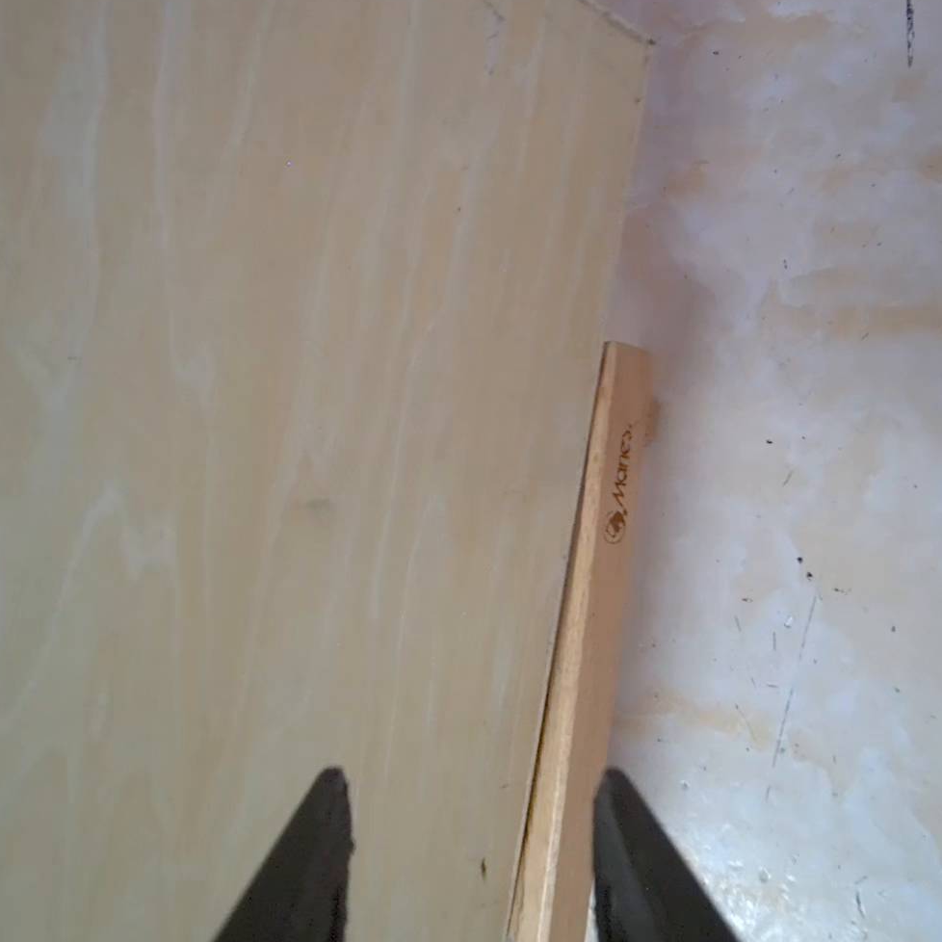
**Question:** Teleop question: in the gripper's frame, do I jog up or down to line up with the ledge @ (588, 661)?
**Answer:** down

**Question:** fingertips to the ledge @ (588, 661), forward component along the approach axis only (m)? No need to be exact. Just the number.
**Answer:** 0.11

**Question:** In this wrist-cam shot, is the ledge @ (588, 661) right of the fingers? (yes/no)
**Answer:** yes

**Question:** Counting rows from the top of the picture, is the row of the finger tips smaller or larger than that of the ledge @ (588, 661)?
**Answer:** larger

